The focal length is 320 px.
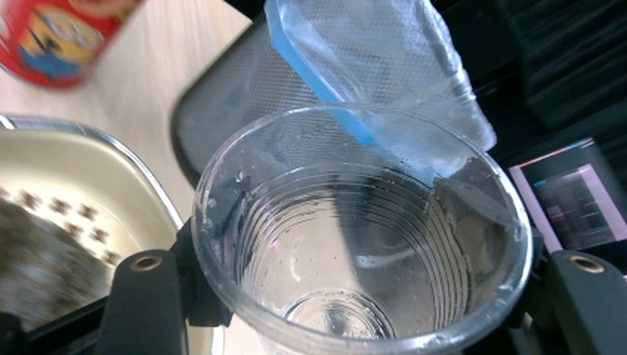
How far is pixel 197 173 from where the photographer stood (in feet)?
1.101

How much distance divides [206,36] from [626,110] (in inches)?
67.60

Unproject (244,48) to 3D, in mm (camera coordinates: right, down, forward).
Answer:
(-60, -114, 283)

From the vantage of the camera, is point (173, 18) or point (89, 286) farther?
point (173, 18)

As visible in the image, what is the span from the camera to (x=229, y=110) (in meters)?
0.302

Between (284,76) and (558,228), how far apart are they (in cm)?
140.0

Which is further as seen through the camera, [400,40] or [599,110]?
[599,110]

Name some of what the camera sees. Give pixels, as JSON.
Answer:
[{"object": "clear cup", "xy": [363, 237]}]

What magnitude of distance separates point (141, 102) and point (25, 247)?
0.766 ft

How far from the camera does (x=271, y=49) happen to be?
26.3 centimetres

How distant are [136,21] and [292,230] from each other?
0.366 m

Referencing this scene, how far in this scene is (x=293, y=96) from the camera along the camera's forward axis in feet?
0.876

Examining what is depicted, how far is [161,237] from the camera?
6.43 inches

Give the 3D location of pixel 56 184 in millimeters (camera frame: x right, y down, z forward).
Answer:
(-119, 3, 148)

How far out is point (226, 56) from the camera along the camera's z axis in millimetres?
300

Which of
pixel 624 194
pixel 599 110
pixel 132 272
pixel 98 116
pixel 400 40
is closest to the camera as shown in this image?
pixel 132 272

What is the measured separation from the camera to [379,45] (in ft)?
0.676

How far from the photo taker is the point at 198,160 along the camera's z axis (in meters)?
0.330
